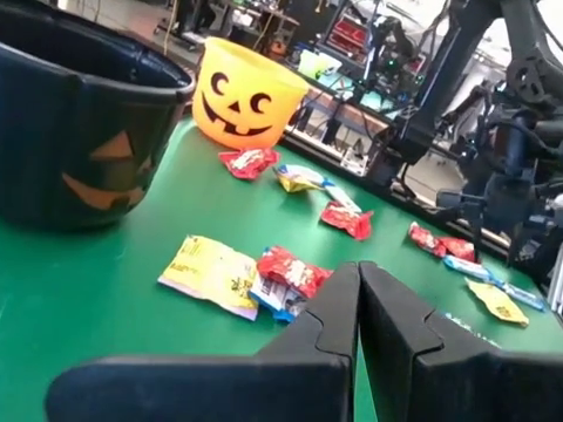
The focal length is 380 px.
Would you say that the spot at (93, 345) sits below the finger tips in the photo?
yes

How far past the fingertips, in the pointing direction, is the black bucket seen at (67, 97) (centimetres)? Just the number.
13.4

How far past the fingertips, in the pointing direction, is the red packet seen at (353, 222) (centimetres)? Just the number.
41.9

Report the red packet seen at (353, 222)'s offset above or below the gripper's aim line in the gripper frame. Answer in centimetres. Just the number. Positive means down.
14.3

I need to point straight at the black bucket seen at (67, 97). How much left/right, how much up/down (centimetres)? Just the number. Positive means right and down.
(-16.2, -4.4)

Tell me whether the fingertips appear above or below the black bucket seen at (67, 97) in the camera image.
below

